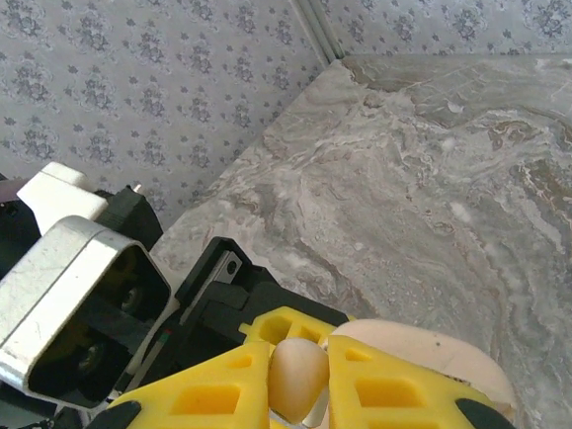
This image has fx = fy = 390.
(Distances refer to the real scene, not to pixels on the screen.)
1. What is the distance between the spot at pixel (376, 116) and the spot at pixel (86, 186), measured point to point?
52.1 cm
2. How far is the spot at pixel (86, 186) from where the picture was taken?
12.6 cm
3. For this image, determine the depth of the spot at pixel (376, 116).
58.4 cm
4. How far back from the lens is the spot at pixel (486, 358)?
9.9 cm
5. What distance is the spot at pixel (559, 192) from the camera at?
35.6 cm
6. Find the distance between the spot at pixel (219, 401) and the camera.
7.2 cm
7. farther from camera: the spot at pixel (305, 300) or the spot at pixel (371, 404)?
the spot at pixel (305, 300)
